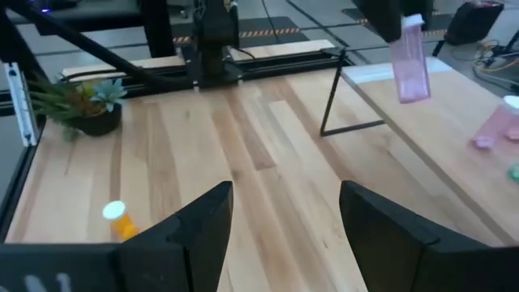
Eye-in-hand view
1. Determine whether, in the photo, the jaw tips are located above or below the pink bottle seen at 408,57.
Below
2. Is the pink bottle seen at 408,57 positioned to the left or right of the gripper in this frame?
right
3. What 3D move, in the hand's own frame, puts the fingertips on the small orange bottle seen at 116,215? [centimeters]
19.1 left, 13.5 down, 17.5 forward
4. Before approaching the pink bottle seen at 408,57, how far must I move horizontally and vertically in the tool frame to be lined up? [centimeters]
10.0 right, 5.0 up
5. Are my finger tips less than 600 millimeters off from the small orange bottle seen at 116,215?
Yes
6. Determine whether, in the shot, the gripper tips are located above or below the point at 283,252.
Above
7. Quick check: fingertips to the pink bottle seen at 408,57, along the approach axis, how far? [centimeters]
11.6
